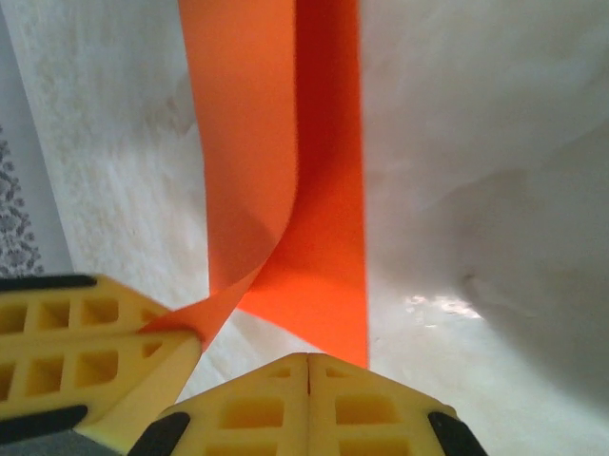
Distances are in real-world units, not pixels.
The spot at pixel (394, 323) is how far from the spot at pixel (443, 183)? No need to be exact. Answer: approximately 48 millimeters
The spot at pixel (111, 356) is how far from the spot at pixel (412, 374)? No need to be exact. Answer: approximately 91 millimeters
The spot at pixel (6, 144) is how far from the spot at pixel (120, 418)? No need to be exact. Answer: approximately 687 millimeters
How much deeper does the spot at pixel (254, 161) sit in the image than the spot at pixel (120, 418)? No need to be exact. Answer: approximately 53 millimeters
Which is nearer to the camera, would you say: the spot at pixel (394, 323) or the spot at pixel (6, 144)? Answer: the spot at pixel (394, 323)
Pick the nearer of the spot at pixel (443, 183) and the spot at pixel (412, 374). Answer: the spot at pixel (443, 183)
